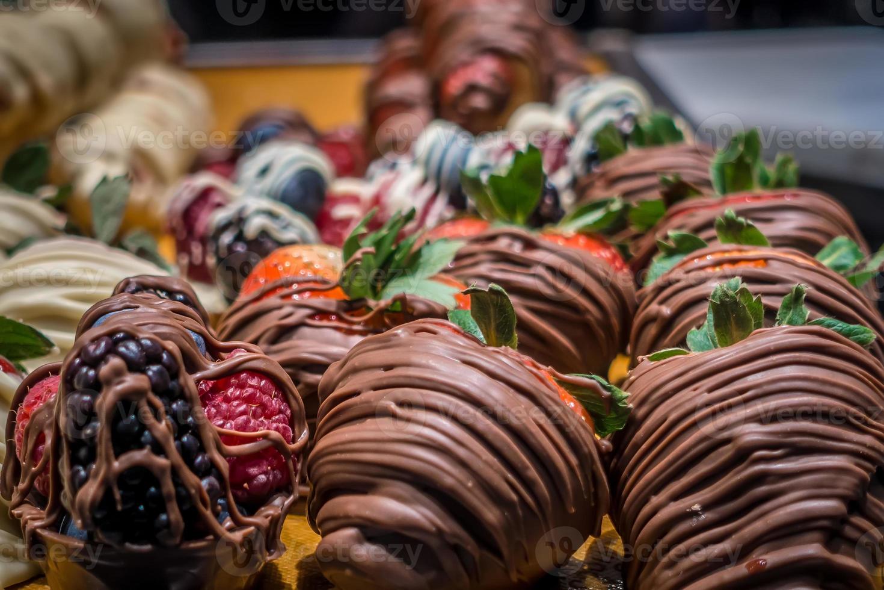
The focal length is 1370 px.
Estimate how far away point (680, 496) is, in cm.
18.2
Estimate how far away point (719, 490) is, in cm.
17.9
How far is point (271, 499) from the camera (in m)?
0.186
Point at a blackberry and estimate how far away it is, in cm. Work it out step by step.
Pixel: (135, 436)
Edges: (110, 337), (159, 542)
Size in pixels = √((159 − 110)² + (542 − 337)²) = 211 px
Real size ≈ 2.7 cm
Distance from the camera = focal length × real size ÷ size in pixels = 1370 × 2.7 ÷ 211 = 17.5 cm
